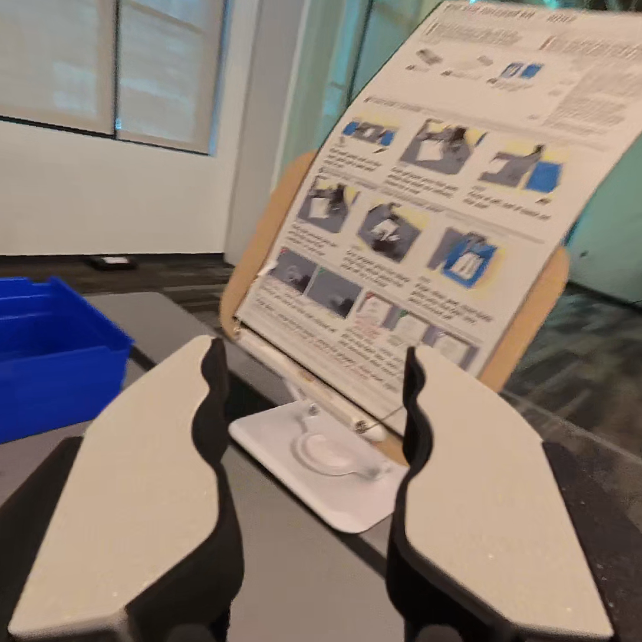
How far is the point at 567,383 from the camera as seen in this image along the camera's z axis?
320.2cm

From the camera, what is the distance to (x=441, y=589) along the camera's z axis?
0.203 ft

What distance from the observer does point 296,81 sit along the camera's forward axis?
353.5 cm

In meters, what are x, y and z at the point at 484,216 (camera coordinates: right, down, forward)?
(0.141, -0.086, 0.427)

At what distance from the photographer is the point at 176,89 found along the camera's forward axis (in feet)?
10.792

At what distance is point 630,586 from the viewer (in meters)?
0.061

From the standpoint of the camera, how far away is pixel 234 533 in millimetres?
75

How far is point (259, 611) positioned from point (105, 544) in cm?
37.4

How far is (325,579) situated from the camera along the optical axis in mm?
415

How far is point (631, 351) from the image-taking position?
4.415 m

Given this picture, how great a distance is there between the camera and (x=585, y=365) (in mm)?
3680

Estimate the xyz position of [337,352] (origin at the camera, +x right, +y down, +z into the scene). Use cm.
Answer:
(1.7, 3.4, 47.2)

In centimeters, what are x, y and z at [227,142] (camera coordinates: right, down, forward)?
(-67.7, -125.3, 363.5)
